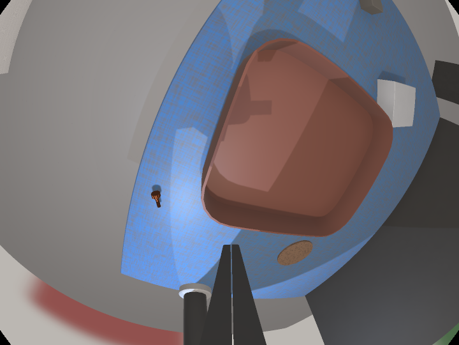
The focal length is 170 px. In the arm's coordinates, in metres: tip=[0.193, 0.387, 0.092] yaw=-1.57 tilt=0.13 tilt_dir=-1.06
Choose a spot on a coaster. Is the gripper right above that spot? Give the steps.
Coaster: at (294, 252)
Where the gripper would land: (218, 169)
Gap right in the image ≈ 0.166 m
Gap up in the image ≈ -0.231 m
Image right, in the arm's axes = (cos(yaw), sin(yaw)) = (cos(-1.57), sin(-1.57)) = (0.001, -1.000)
Image up, in the arm's axes = (-sin(yaw), cos(yaw)) = (1.000, 0.001)
Move = gap right × image right + gap up × image up = 0.166 × (0.001, -1.000) + (-0.231) × (1.000, 0.001) = (-0.231, -0.166) m
New position = tip + move = (0.193, 0.387) + (-0.231, -0.166) = (-0.038, 0.221) m
Length of the move = √((-0.231)² + (-0.166)²) = 0.284 m
Lined up (within 0.02 m)? 0.284 ≥ 0.02, so no
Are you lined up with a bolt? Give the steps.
Bolt: at (156, 196)
Where the gripper would land: (218, 169)
Gap right in the image ≈ -0.093 m
Gap up in the image ≈ -0.031 m
Image right, in the arm's axes = (cos(yaw), sin(yaw)) = (cos(-1.57), sin(-1.57)) = (0.001, -1.000)
Image up, in the arm's axes = (-sin(yaw), cos(yaw)) = (1.000, 0.001)
Move = gap right × image right + gap up × image up = -0.093 × (0.001, -1.000) + (-0.031) × (1.000, 0.001) = (-0.031, 0.093) m
New position = tip + move = (0.193, 0.387) + (-0.031, 0.093) = (0.162, 0.480) m
Length of the move = √((-0.031)² + 0.093²) = 0.098 m
Lined up (within 0.02 m)? 0.098 ≥ 0.02, so no
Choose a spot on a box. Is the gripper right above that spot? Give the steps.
Box: at (396, 101)
Where the gripper would land: (218, 169)
Gap right in the image ≈ 0.297 m
Gap up in the image ≈ 0.125 m
Image right, in the arm's axes = (cos(yaw), sin(yaw)) = (cos(-1.57), sin(-1.57)) = (0.001, -1.000)
Image up, in the arm's axes = (-sin(yaw), cos(yaw)) = (1.000, 0.001)
Move = gap right × image right + gap up × image up = 0.297 × (0.001, -1.000) + 0.125 × (1.000, 0.001) = (0.125, -0.297) m
New position = tip + move = (0.193, 0.387) + (0.125, -0.297) = (0.318, 0.090) m
Length of the move = √(0.125² + (-0.297)²) = 0.322 m
Lined up (within 0.02 m)? 0.322 ≥ 0.02, so no
